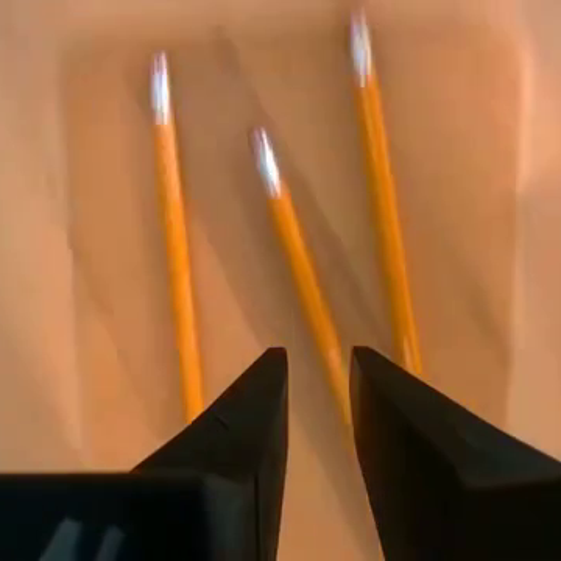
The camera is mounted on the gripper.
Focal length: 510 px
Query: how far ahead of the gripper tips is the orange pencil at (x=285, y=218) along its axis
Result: In the gripper's forward direction, the gap from the tips to the orange pencil at (x=285, y=218) measures 8.6 centimetres.
